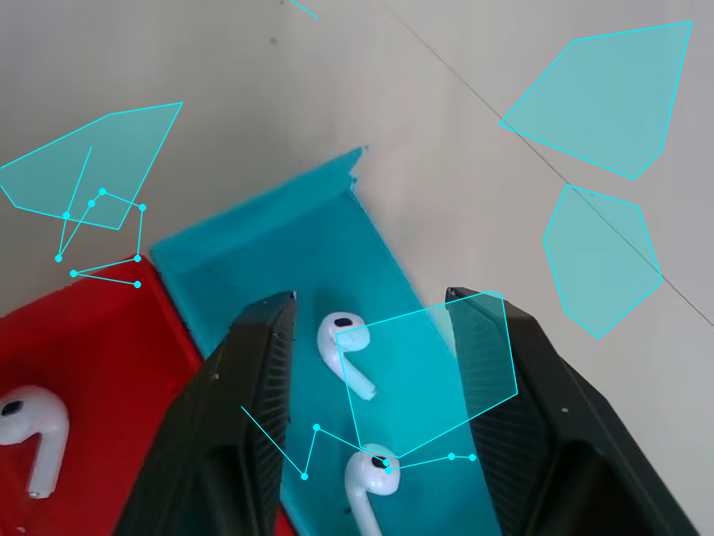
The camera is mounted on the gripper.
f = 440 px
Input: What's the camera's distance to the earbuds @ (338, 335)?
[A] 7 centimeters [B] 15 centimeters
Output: B
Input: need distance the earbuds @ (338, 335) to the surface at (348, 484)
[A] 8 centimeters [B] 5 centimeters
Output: B
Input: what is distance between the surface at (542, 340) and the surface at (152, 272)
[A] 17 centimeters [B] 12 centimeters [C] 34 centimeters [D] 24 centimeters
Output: B
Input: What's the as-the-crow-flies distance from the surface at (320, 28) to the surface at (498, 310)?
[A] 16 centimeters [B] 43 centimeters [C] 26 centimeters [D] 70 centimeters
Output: A
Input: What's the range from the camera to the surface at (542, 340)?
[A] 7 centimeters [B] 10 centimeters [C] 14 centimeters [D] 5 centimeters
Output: A
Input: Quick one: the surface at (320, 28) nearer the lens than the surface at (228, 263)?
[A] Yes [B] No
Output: B
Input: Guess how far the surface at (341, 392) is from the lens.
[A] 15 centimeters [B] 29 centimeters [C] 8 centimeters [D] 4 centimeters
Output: A
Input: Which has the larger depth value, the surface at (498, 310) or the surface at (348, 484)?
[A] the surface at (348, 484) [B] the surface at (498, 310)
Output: A
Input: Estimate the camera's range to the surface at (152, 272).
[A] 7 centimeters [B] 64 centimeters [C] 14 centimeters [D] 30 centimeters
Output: C
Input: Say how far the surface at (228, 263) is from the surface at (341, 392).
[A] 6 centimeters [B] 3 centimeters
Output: A
